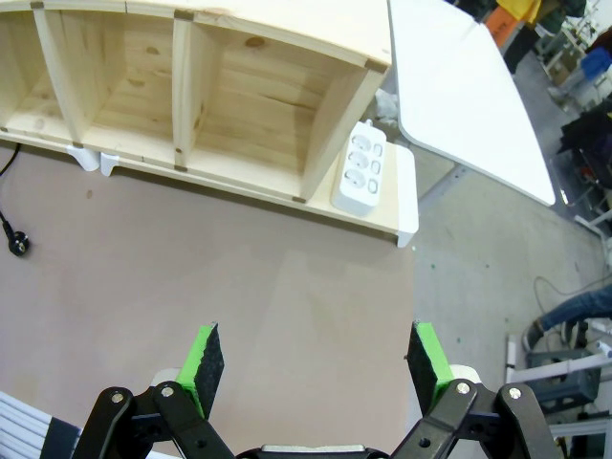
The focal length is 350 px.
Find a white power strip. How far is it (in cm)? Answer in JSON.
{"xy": [356, 196], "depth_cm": 53.4}
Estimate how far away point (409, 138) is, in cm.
80.8
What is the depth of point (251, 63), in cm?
51.4
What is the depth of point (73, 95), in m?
0.385
